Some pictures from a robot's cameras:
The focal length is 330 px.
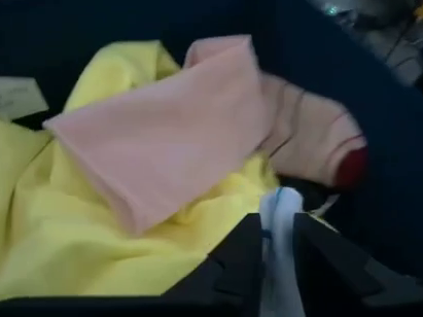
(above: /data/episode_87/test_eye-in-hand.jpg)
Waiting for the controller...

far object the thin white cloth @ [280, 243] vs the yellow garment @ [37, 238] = yellow garment
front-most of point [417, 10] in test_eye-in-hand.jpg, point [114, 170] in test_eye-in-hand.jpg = point [114, 170] in test_eye-in-hand.jpg
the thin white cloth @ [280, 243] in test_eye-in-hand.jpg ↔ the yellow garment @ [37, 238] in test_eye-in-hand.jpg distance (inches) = 5.3
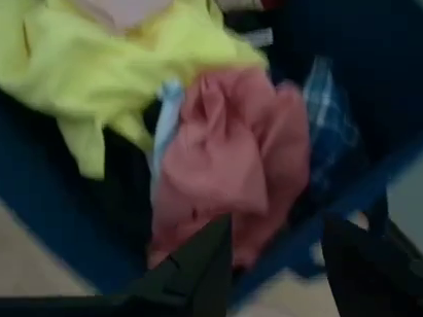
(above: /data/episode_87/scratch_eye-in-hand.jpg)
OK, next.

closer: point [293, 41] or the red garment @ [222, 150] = red garment @ [222, 150]
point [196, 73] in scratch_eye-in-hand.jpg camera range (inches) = 11.4
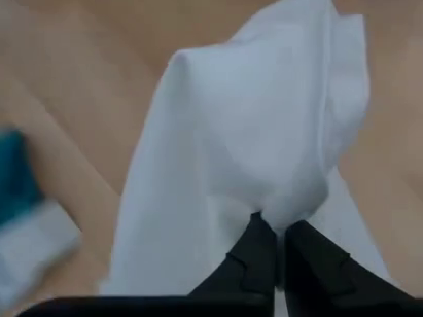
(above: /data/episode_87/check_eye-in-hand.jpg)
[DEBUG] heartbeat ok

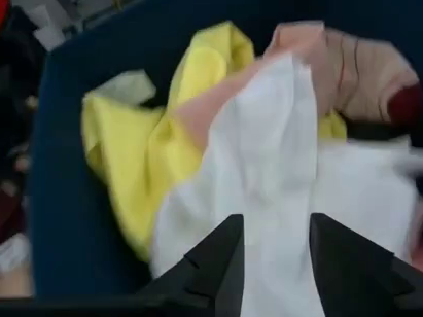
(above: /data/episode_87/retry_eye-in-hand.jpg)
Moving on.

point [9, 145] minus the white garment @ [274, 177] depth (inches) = 8.1
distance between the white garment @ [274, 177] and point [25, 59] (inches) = 16.8
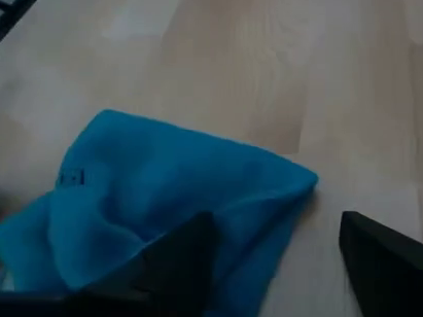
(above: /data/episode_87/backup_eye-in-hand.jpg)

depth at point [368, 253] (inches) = 3.2
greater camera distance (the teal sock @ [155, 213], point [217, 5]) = point [217, 5]
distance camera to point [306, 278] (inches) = 4.0
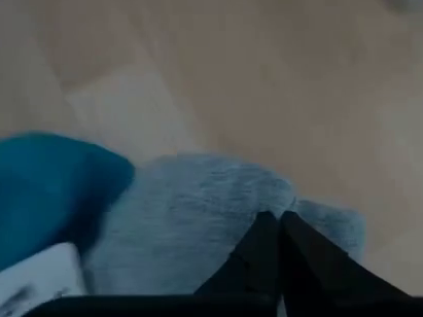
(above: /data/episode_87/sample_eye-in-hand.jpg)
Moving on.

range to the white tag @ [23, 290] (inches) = 4.6
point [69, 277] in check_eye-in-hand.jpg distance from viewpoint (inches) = 10.5
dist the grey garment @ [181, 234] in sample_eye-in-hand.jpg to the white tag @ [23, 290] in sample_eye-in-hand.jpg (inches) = 2.2
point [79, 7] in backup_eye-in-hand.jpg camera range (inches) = 9.5
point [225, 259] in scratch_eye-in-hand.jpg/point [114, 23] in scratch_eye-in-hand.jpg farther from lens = point [114, 23] in scratch_eye-in-hand.jpg
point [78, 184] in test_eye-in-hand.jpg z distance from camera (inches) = 8.3
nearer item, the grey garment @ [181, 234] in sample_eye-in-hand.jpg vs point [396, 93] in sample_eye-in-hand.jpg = grey garment @ [181, 234] in sample_eye-in-hand.jpg
